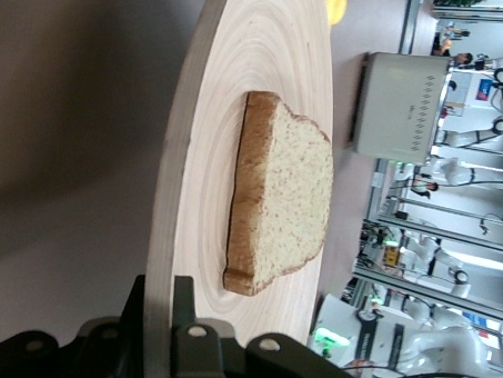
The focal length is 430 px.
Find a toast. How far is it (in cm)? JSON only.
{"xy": [281, 188], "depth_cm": 25.6}
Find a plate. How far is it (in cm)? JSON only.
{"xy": [264, 27], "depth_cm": 23.7}
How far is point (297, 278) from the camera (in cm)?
32.8
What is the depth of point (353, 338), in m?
1.05
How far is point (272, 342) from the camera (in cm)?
11.1
